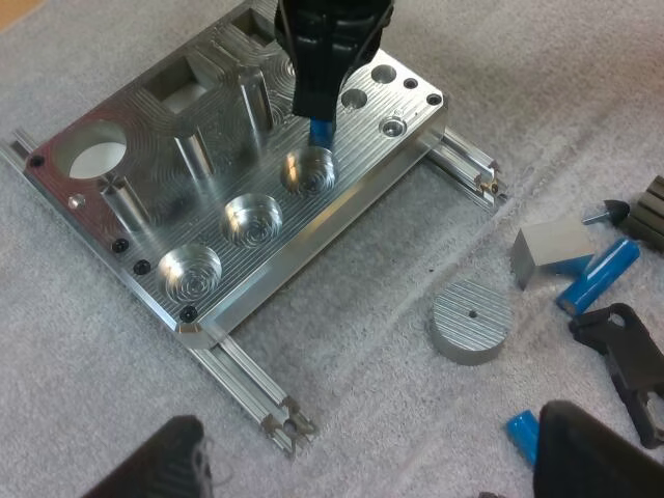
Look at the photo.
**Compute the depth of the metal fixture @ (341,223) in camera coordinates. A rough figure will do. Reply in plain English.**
Estimated at 0.43 m.

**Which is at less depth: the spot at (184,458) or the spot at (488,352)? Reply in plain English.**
Should be the spot at (184,458).

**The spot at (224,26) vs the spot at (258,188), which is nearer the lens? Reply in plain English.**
It looks like the spot at (258,188) is nearer.

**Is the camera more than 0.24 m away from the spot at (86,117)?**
Yes

